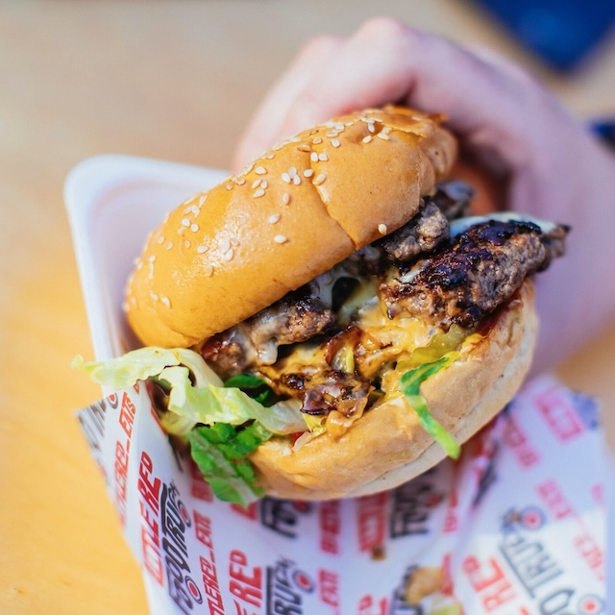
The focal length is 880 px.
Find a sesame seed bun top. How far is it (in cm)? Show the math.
Pixel: (283, 222)
Opposite edges: (128, 317), (439, 127)
Span in pixels = sqrt((439 - 128)**2 + (317 - 127)**2) = 364 px
Actual span ~ 9.8 cm
Distance from the camera = focal length * actual span / span in pixels = 880 * 9.8 / 364 = 23.7 cm
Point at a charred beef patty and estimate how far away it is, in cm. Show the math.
Pixel: (401, 288)
Opposite edges: (225, 378), (565, 228)
Span in pixels = sqrt((565 - 225)**2 + (378 - 228)**2) = 372 px
Actual span ~ 10.5 cm
Distance from the camera = focal length * actual span / span in pixels = 880 * 10.5 / 372 = 24.8 cm
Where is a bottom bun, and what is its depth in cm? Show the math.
Pixel: (399, 425)
Opposite edges: (278, 497), (537, 327)
Span in pixels = sqrt((537 - 278)**2 + (497 - 327)**2) = 310 px
Actual span ~ 8.8 cm
Distance from the camera = focal length * actual span / span in pixels = 880 * 8.8 / 310 = 25.0 cm
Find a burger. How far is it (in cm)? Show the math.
Pixel: (334, 310)
Opposite edges: (108, 383), (561, 226)
Span in pixels = sqrt((561 - 108)**2 + (383 - 226)**2) = 479 px
Actual span ~ 13.5 cm
Distance from the camera = focal length * actual span / span in pixels = 880 * 13.5 / 479 = 24.8 cm
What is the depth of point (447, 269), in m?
0.245
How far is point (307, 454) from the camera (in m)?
0.247
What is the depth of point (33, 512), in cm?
26.9
